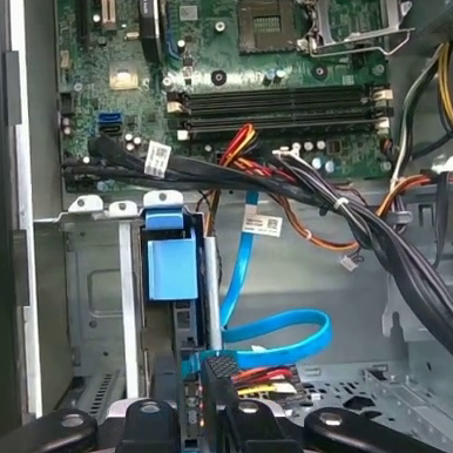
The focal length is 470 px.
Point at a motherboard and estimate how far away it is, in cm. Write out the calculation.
Location: (193, 14)
Endpoints: (59, 46), (373, 46)
Span in the image = 373 − 59 = 314 px
Real span ≈ 23.3 cm
Distance = focal length × real span ÷ span in the image = 470 × 23.3 ÷ 314 = 34.9 cm
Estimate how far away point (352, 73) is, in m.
0.346
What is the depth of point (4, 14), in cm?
19.6
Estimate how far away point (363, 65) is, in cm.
33.8
